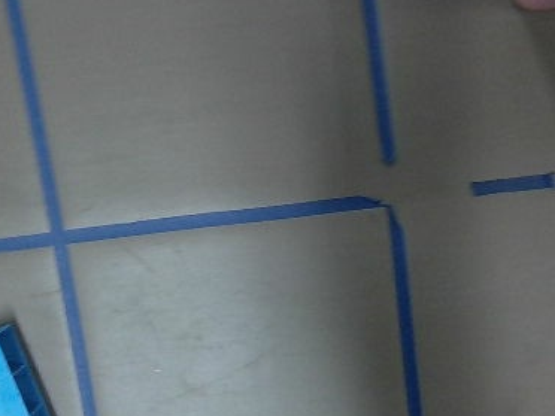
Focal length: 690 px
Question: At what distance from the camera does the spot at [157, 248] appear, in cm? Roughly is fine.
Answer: about 49 cm

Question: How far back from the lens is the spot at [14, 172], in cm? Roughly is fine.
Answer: about 49 cm

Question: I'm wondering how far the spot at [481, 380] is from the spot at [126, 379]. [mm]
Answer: about 262 mm

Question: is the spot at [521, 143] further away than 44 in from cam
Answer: nope

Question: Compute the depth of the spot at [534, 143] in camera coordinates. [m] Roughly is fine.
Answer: about 0.49 m

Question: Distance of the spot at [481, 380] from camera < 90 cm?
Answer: yep

